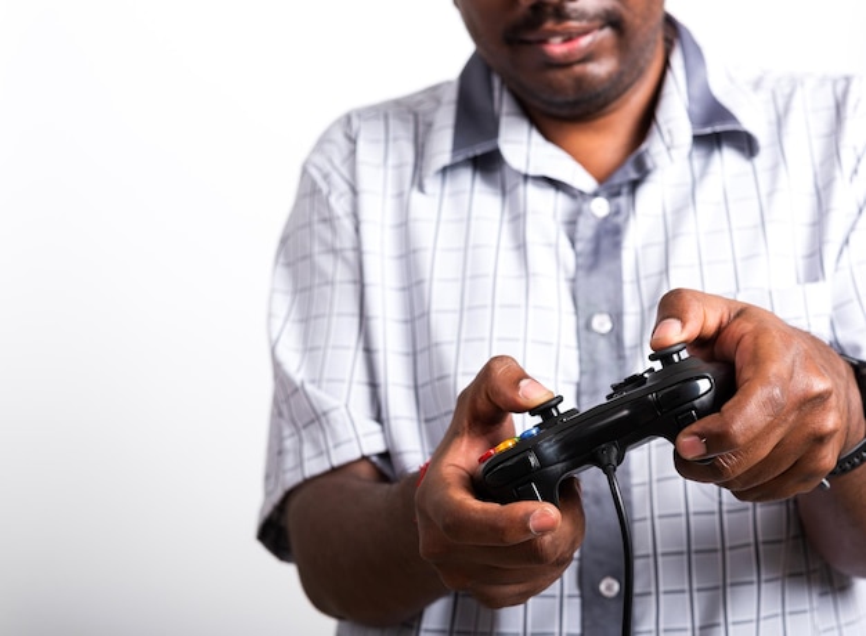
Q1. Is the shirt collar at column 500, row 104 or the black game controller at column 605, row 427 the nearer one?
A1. Comparing the shirt collar at column 500, row 104 with the black game controller at column 605, row 427, the nearer to the camera is the black game controller.

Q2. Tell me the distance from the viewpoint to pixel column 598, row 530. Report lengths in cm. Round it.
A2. Along the camera's viewing axis, pixel column 598, row 530 is 133 cm out.

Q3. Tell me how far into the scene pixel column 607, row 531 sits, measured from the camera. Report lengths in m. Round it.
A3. Seen from the camera, pixel column 607, row 531 lies at a depth of 1.32 m.

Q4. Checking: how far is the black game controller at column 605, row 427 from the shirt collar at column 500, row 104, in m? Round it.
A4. The black game controller at column 605, row 427 and the shirt collar at column 500, row 104 are 0.46 m apart.

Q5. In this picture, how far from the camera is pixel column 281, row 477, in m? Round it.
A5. The camera is separated from pixel column 281, row 477 by 1.43 m.

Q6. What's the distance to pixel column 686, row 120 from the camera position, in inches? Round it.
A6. The z-distance from the camera to pixel column 686, row 120 is 56 in.

